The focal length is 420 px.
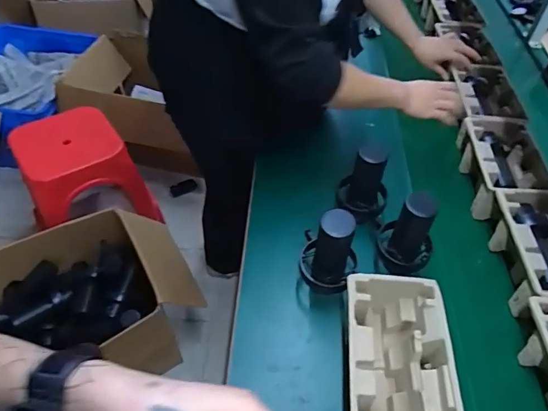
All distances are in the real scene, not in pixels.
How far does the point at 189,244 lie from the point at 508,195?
4.165ft

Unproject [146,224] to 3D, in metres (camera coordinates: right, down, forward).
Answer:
(-0.409, 0.062, 1.383)

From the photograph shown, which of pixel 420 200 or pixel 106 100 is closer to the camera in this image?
pixel 420 200

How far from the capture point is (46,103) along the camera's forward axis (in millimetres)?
1751

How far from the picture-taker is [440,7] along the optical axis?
1.266 meters

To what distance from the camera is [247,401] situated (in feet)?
0.971

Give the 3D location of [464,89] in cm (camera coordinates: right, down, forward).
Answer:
(47.3, -28.9, 99.8)

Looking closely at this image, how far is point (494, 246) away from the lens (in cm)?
78.2

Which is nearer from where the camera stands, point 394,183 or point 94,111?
point 394,183

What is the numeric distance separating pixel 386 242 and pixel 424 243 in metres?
0.067

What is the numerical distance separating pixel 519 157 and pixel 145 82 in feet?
5.473

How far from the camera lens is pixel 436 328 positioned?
0.574 m

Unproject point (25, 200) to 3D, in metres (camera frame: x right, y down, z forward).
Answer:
(-1.003, -0.019, 1.782)

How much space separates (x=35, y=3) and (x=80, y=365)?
8.315 feet

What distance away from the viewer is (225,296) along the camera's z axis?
4.887ft

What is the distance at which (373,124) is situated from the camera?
103.3 centimetres

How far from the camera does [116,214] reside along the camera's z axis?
4.246ft

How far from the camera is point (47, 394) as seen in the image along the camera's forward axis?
0.317m

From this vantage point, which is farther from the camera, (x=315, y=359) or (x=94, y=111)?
(x=94, y=111)

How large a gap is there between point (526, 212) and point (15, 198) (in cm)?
184.0

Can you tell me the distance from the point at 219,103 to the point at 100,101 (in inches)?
32.54

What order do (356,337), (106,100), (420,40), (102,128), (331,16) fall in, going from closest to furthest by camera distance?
(356,337) → (331,16) → (420,40) → (102,128) → (106,100)

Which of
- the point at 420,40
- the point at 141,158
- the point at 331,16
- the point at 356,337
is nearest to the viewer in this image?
the point at 356,337
